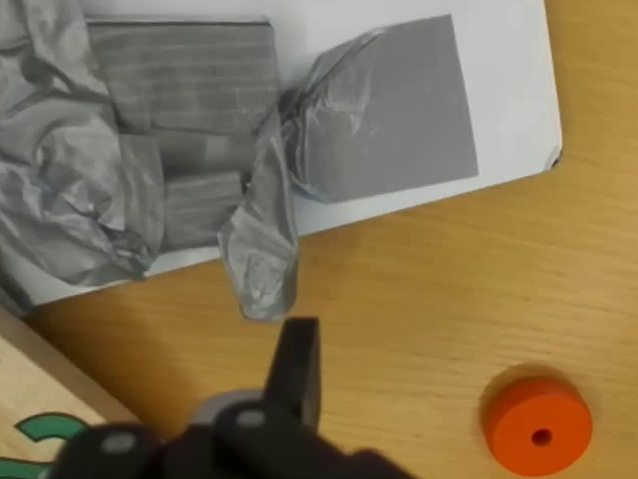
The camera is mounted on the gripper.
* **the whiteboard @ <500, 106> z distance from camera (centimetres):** 20.7
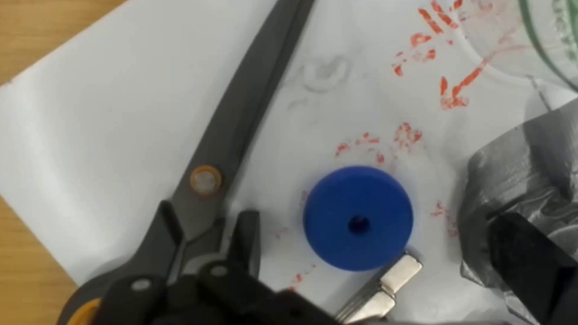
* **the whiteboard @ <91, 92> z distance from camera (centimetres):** 14.5
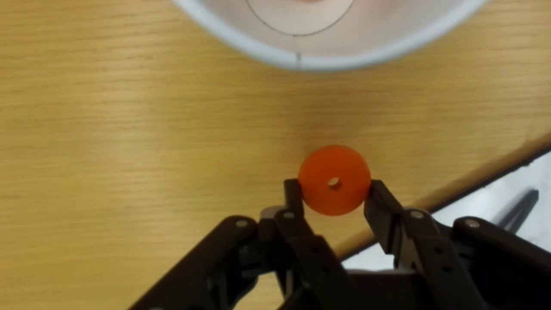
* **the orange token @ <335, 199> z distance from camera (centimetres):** 15.9
